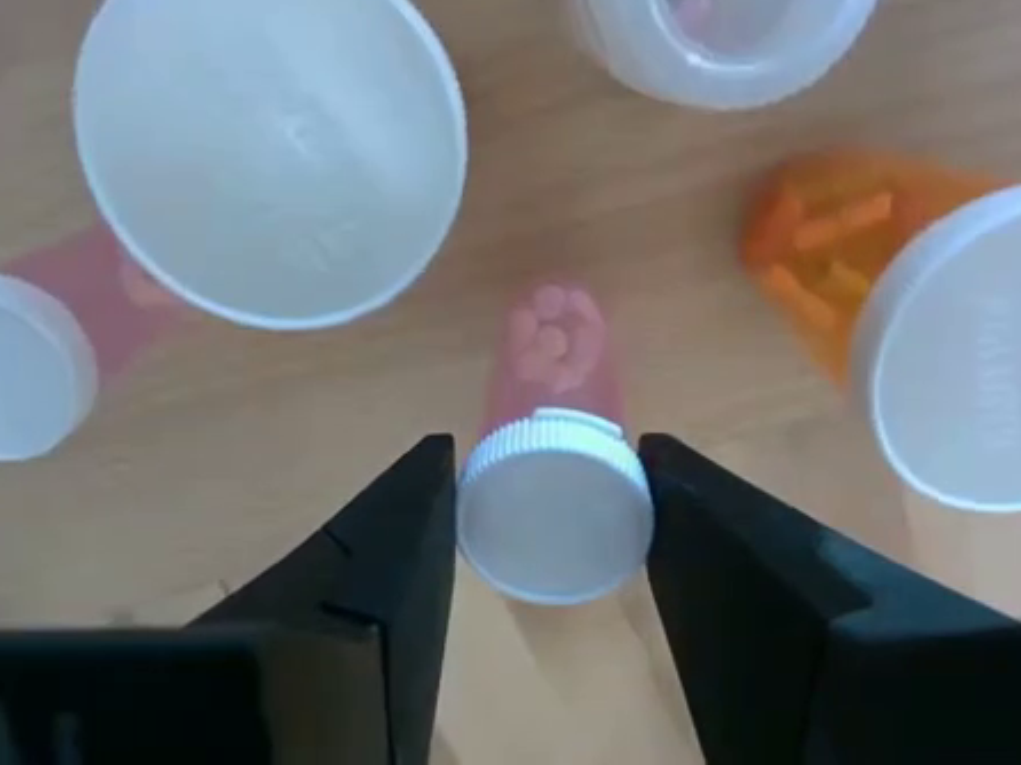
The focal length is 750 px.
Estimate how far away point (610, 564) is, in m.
0.10
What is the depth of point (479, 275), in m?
0.16
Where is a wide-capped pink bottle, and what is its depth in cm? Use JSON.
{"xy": [273, 136], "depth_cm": 8.5}
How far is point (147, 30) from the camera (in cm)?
8.0
